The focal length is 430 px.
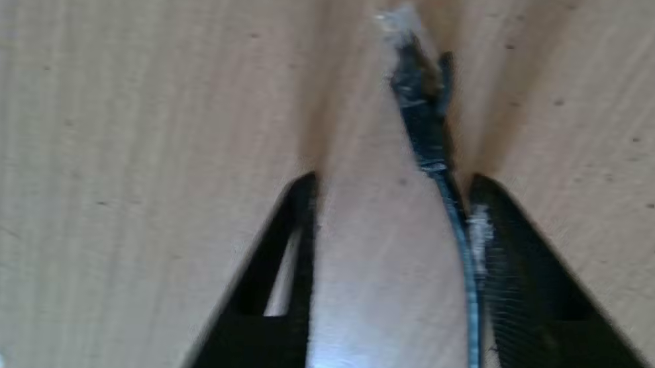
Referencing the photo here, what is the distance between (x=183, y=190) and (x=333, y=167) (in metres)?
0.048

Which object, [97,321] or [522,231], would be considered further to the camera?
[97,321]

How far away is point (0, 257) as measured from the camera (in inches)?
5.97

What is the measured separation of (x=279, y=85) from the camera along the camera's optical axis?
4.84 inches

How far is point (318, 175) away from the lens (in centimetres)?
13.2

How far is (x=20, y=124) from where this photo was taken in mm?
132

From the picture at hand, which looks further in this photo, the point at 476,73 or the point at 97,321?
the point at 97,321

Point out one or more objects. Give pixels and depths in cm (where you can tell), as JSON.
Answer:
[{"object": "plug", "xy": [412, 57], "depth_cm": 11.4}, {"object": "ethernet cable", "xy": [471, 295]}]

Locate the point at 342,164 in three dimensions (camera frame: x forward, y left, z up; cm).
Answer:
(13.1, -0.5, 0.6)

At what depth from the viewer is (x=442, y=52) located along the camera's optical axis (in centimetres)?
11.5

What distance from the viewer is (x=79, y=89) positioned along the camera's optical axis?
127 mm

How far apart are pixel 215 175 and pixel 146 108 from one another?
2.7 centimetres

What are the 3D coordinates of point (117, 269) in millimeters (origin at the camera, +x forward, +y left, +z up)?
(151, 72, -30)

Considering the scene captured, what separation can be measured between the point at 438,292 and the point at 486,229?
37 mm

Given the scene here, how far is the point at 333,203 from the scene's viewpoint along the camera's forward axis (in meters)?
0.136

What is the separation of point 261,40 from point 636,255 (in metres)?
0.138

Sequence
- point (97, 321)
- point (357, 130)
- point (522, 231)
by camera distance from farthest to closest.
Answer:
point (97, 321)
point (357, 130)
point (522, 231)

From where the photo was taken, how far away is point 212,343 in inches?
3.21
